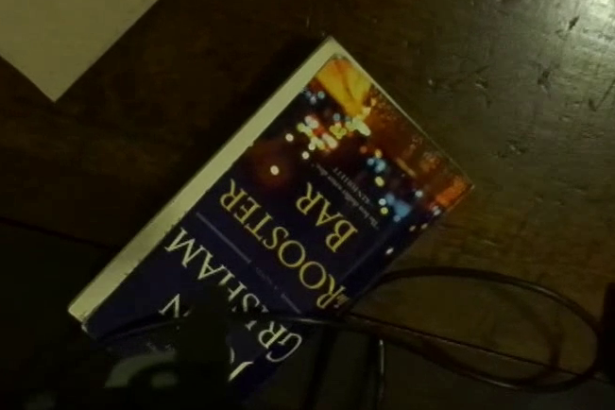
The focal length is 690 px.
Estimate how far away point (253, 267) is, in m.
0.346
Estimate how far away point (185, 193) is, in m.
0.341
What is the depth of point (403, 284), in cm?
39.0
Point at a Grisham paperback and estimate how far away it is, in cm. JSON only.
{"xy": [321, 189], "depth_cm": 33.9}
